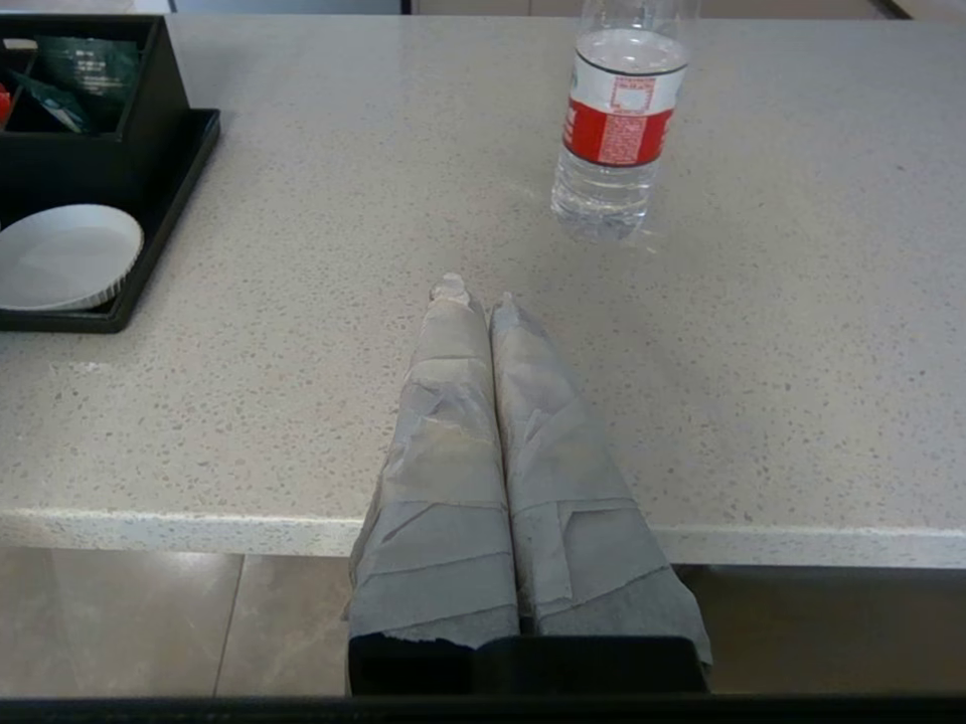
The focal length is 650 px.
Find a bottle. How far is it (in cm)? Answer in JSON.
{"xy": [631, 41], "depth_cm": 36.2}
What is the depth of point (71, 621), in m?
1.077
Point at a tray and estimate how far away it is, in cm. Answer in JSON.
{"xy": [166, 187], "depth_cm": 47.7}
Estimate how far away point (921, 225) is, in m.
0.459
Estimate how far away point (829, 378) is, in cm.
36.8
